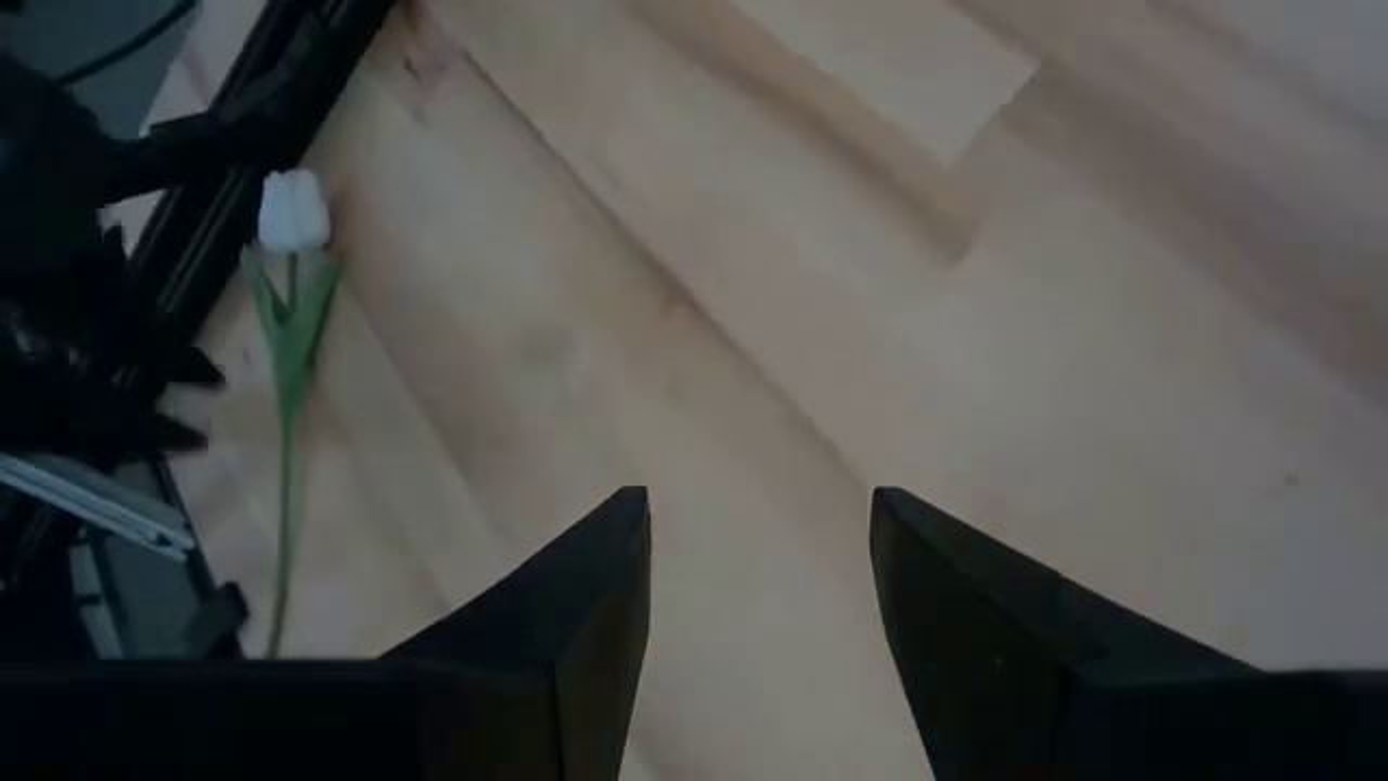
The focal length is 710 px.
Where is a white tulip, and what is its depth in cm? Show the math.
Pixel: (291, 211)
Opposite edges: (293, 170), (293, 252)
Span in the image = 252 - 170 = 82 px
Physical span ≈ 4.4 cm
Distance = focal length · physical span / span in the image = 710 · 4.4 / 82 = 38.1 cm
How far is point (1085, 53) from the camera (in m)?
0.217
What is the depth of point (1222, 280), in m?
0.196
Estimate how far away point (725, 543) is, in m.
0.262
